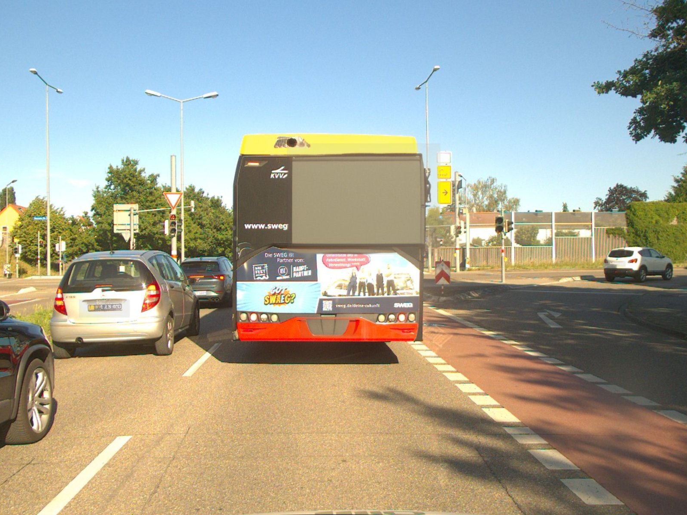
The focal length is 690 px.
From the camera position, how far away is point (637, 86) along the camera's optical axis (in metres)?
14.6

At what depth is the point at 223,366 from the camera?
9.48 metres

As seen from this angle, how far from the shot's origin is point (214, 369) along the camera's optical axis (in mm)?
9162

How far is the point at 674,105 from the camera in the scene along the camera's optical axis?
1476 cm

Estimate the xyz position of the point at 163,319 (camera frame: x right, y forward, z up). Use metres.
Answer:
(-2.69, 10.33, -0.89)

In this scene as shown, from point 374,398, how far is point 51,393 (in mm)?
3217

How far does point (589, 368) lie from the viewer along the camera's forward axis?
31.6 ft

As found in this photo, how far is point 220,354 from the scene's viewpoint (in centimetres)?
1053

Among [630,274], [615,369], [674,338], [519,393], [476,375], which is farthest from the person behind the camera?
[630,274]

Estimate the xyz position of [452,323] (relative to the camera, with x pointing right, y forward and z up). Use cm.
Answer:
(248, 1576, -142)

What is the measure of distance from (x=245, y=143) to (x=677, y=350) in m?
7.77

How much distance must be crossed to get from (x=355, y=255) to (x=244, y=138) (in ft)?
6.87

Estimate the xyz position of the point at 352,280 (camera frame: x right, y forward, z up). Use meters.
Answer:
(0.12, 9.06, -0.28)

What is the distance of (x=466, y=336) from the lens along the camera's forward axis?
13153mm

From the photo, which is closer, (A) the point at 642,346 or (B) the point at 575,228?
(A) the point at 642,346

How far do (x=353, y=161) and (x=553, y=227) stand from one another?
197 ft

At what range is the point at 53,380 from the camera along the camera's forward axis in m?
6.13

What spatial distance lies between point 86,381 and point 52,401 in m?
2.71

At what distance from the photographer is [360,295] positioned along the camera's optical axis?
29.7 ft

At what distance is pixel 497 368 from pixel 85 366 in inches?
228

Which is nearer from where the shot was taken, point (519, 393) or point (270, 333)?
point (519, 393)

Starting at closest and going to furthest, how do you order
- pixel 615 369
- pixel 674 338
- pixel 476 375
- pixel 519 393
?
1. pixel 519 393
2. pixel 476 375
3. pixel 615 369
4. pixel 674 338

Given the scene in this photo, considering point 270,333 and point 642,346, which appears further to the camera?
point 642,346
